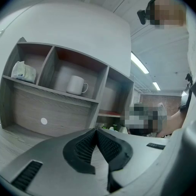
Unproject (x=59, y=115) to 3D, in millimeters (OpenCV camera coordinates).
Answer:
(-261, 120, 337)

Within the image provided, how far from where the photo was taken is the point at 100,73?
1.242ft

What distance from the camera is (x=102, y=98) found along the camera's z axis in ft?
1.49

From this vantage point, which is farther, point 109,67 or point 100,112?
point 100,112

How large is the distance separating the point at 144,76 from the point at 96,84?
12.020ft

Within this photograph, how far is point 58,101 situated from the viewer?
1.077 feet

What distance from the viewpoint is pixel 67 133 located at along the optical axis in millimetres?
361

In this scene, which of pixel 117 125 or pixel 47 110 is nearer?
pixel 47 110

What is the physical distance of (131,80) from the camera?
39.1cm

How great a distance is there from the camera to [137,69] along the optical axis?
92.90 inches

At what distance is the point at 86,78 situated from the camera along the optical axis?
1.272ft

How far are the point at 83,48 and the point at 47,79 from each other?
35.8 cm

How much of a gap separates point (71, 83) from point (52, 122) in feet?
0.99

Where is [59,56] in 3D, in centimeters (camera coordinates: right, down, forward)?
(-23.7, -25.5, 26.8)

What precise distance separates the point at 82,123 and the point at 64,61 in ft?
1.51

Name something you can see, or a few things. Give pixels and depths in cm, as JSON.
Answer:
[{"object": "cup", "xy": [76, 85], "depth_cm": 28.2}]

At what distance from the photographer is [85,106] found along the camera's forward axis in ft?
1.31

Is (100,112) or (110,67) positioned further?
(100,112)
